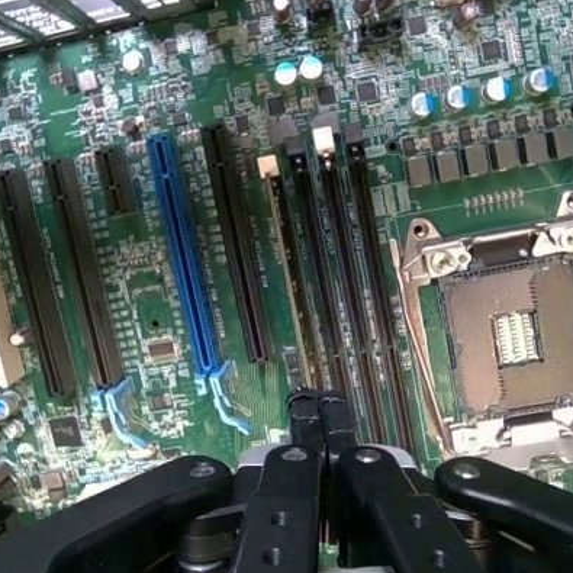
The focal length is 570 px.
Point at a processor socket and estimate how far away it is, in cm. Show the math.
Location: (520, 328)
Edge pixels: (499, 231), (537, 455)
Apparent size = √((537 - 499)² + (455 - 231)²) = 227 px
Physical size ≈ 8.5 cm
Distance from the camera = focal length · physical size / apparent size = 570 · 8.5 / 227 = 21.3 cm
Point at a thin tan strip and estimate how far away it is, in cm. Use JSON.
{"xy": [285, 270], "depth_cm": 21.5}
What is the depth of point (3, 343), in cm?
21.9
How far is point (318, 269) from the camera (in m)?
0.213
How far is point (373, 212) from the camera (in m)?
0.209
